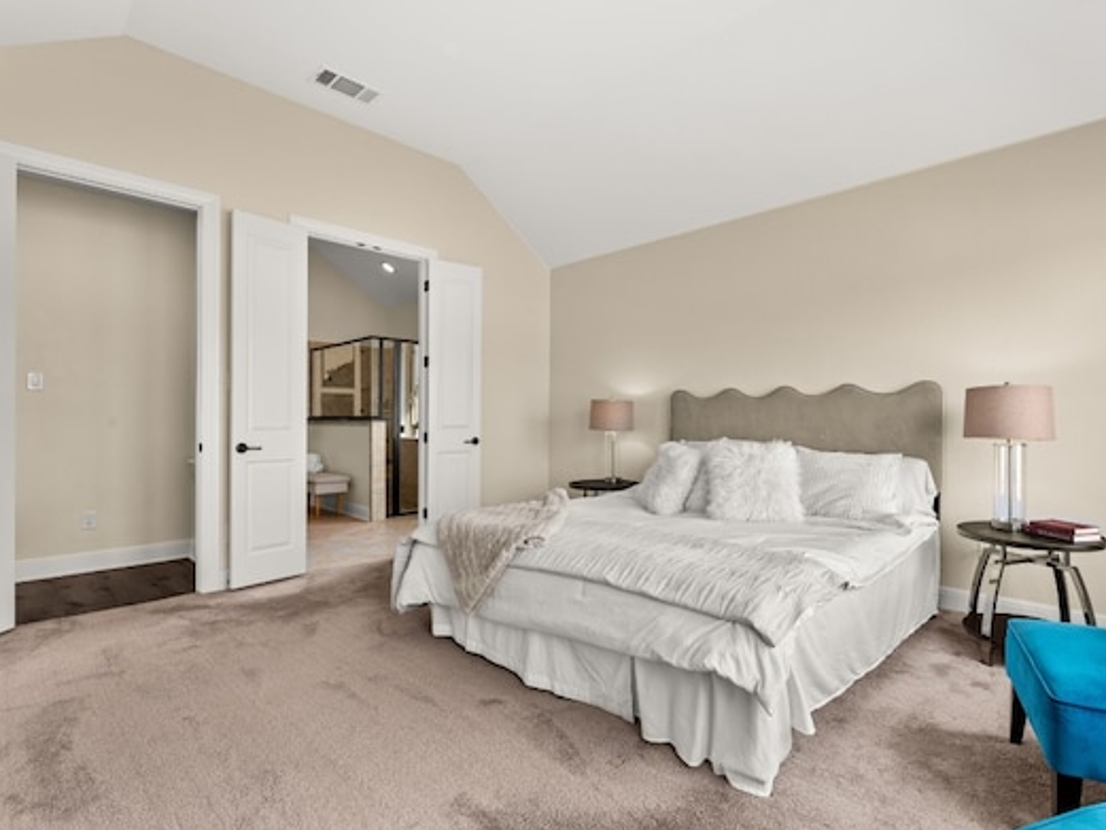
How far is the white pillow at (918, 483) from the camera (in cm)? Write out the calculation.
Opposite edges: (918, 458), (918, 514)
Physical span ≈ 31.9 cm
Span in pixels = 514 − 458 = 56 px
Focal length ≈ 620 px
Depth = focal length × physical span / span in pixels = 620 × 31.9 / 56 = 353.2 cm
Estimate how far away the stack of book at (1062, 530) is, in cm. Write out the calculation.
Opposite edges: (1022, 525), (1103, 536)
Physical span ≈ 36.3 cm
Span in pixels = √((1103 − 1022)² + (536 − 525)²) = 82 px
Depth = focal length × physical span / span in pixels = 620 × 36.3 / 82 = 274.5 cm
